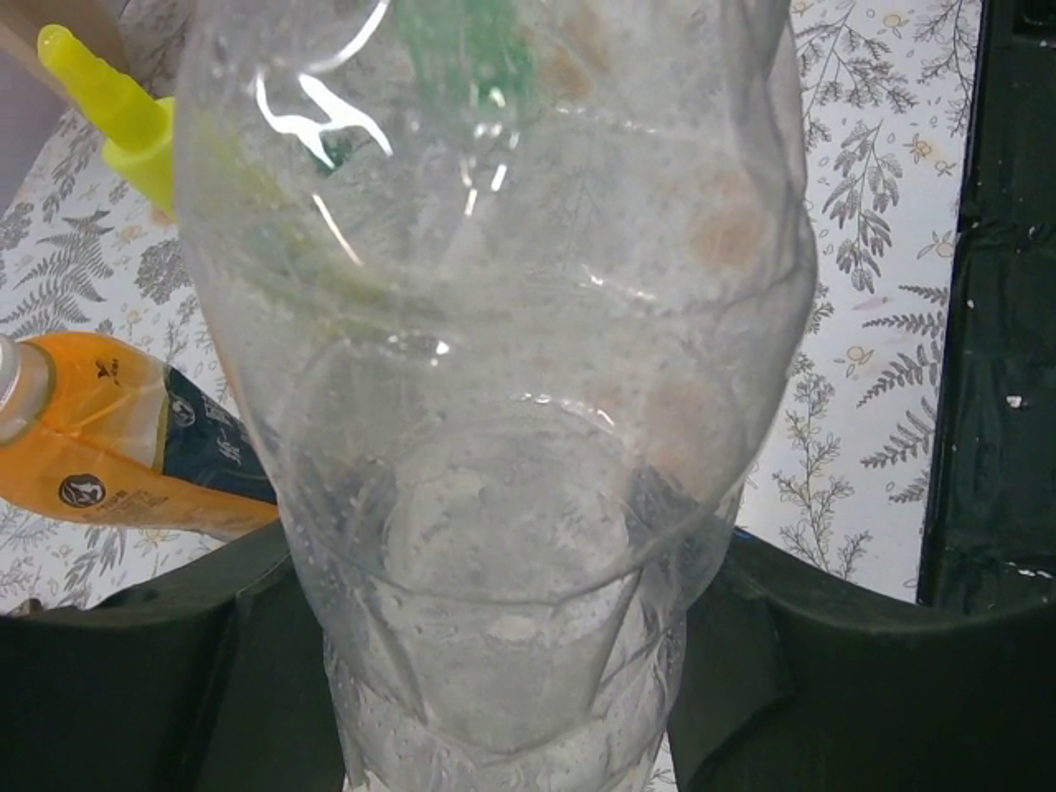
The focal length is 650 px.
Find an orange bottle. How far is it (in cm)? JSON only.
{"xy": [111, 438], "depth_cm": 20.3}
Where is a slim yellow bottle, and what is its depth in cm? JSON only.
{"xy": [134, 119], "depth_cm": 24.8}
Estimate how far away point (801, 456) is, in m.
0.310
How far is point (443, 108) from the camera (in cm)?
41.1
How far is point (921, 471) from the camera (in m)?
0.294
